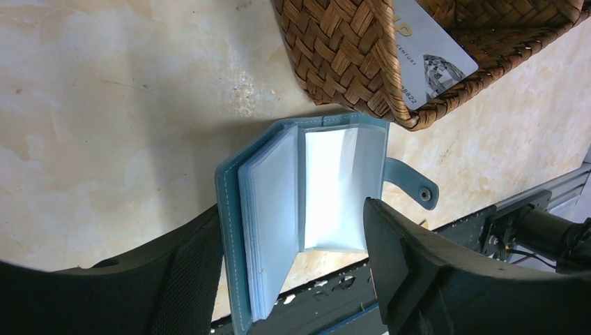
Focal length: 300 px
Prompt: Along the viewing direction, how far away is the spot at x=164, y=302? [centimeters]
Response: 7.4 centimeters

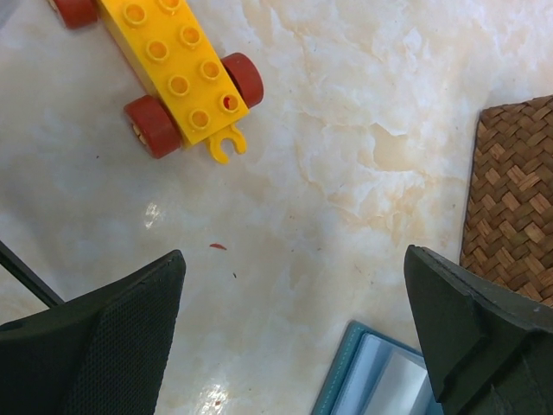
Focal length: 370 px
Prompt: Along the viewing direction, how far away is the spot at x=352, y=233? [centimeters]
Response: 23.1 centimeters

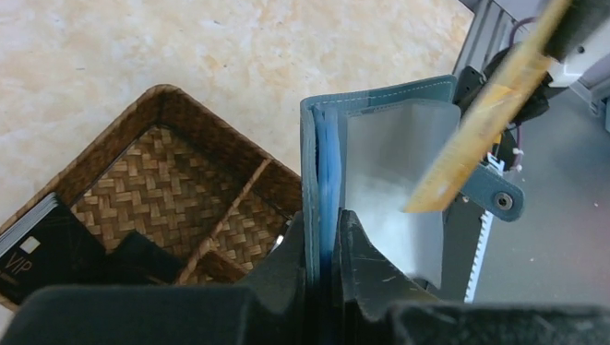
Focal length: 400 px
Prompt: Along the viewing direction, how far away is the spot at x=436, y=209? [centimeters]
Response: 18.3 centimeters

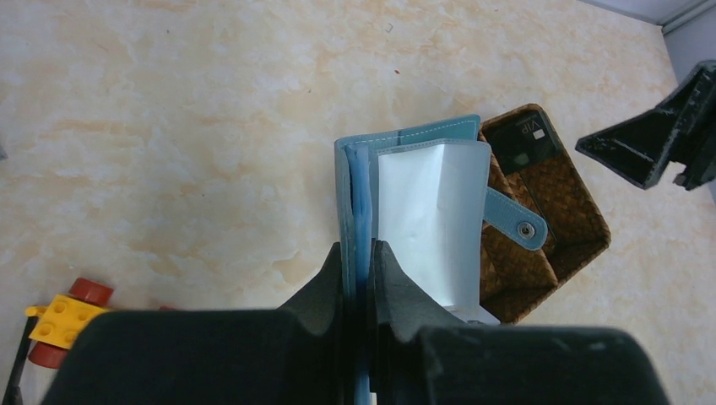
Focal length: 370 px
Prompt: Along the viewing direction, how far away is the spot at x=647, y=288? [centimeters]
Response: 54.2 centimeters

